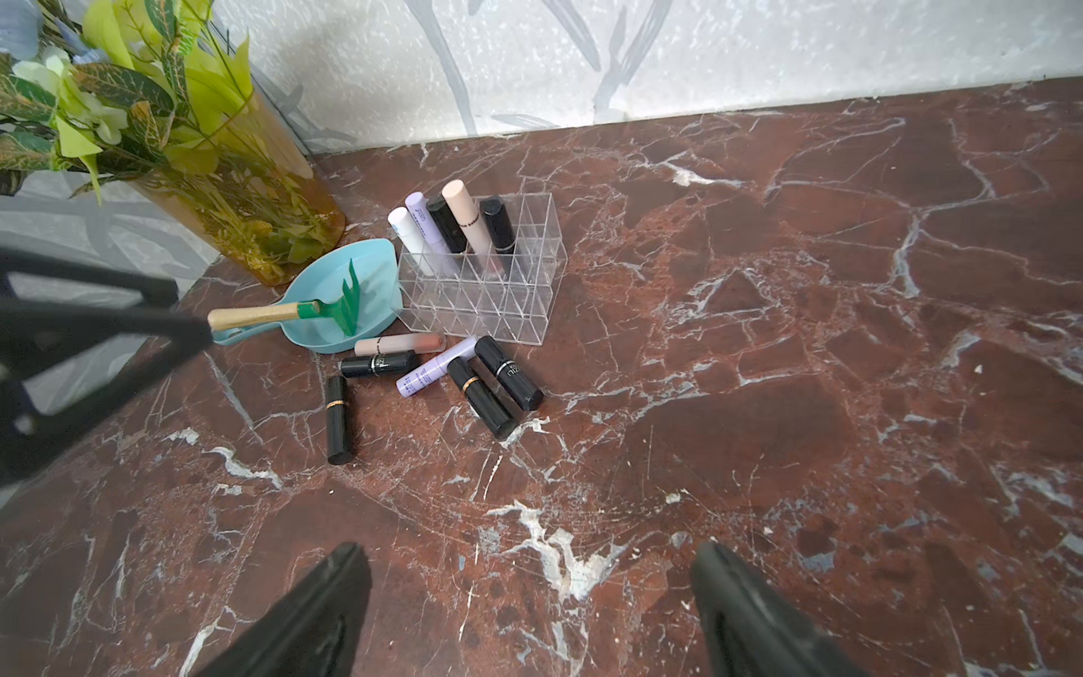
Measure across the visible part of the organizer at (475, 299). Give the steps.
Physical size ≈ 15.7 cm
Edges: (402, 253), (563, 271)
Size in pixels = √((563 - 402)² + (271 - 253)²) = 162 px
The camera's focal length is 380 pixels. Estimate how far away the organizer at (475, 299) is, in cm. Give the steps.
Distance = focal length × physical size / size in pixels = 380 × 15.7 / 162 = 36.8 cm
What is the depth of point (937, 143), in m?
0.320
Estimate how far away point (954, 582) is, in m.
0.189
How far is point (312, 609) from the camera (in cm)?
7.3
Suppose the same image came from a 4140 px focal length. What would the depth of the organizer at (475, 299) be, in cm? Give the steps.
Distance = focal length × physical size / size in pixels = 4140 × 15.7 / 162 = 401.2 cm
